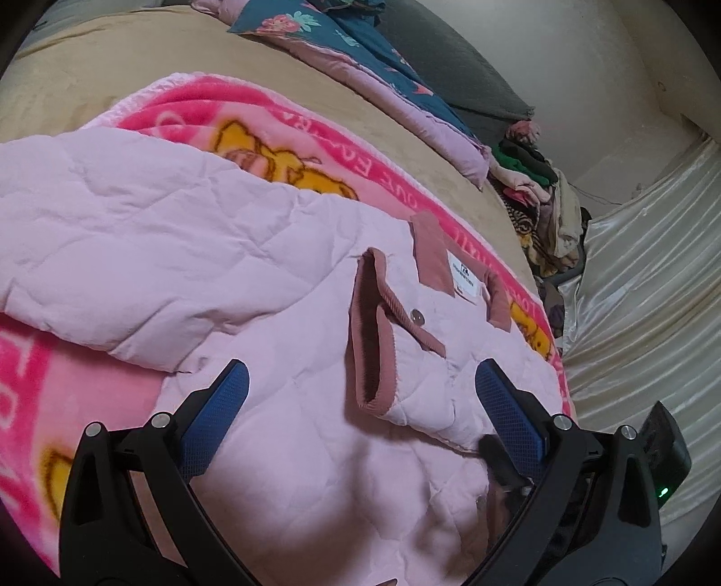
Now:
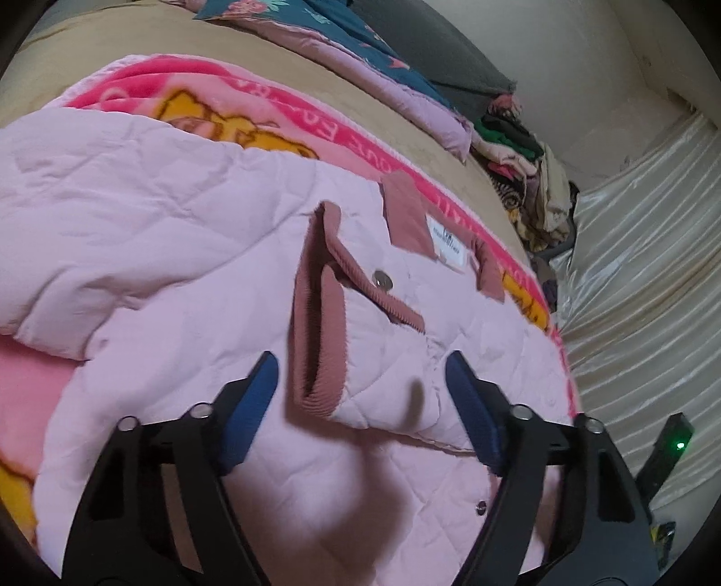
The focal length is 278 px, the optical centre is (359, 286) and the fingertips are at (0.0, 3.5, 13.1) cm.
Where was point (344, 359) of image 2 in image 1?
[394, 376]
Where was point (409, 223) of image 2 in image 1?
[434, 262]
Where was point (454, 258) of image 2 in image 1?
[469, 291]
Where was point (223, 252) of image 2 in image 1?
[298, 290]
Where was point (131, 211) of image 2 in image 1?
[218, 249]
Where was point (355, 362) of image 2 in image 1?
[401, 378]
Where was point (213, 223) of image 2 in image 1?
[287, 265]
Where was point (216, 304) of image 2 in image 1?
[295, 332]
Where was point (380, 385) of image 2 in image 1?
[416, 395]
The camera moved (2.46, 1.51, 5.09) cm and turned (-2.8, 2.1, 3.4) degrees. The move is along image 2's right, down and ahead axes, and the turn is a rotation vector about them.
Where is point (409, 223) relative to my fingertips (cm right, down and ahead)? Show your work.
Match in image 1: (434, 262)
Lens distortion: too large to triangulate
Depth by eye ≈ 27.7 cm
Right of the camera ≈ 5.1 cm
Down from the camera ≈ -6.5 cm
From the fingertips = (right, down, depth) - fingertips = (5.1, -6.5, 27.7) - (0.0, 3.5, 13.1) = (5.1, -10.0, 14.6) cm
Would the fingertips close on that exact spot? no
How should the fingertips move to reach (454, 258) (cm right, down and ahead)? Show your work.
Match in image 1: (469, 291)
Lens distortion: too large to triangulate
Depth by eye ≈ 34.6 cm
Right of the camera ≈ 12.4 cm
Down from the camera ≈ -3.6 cm
From the fingertips = (right, down, depth) - fingertips = (12.4, -3.6, 34.6) - (0.0, 3.5, 13.1) = (12.4, -7.1, 21.5) cm
Would the fingertips close on that exact spot? no
